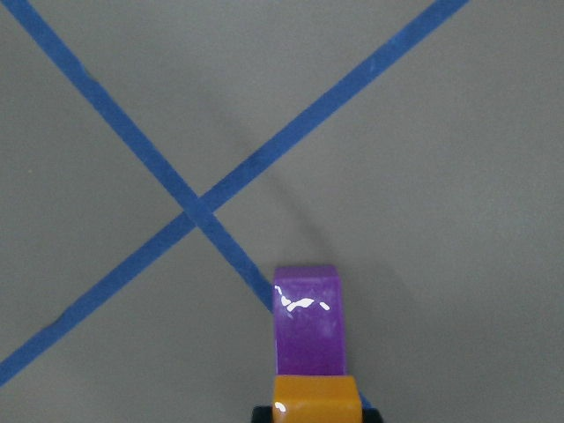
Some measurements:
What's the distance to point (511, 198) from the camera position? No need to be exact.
It's 20cm away.
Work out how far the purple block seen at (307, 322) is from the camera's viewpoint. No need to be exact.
Somewhere near 18cm.
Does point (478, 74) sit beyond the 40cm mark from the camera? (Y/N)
N.
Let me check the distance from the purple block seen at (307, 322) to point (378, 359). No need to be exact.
6cm
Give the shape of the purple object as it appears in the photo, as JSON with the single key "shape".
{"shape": "rectangular"}
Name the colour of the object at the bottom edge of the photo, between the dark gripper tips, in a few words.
Orange
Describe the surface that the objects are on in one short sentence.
The objects are on a plain grey surface marked with crossing blue lines.
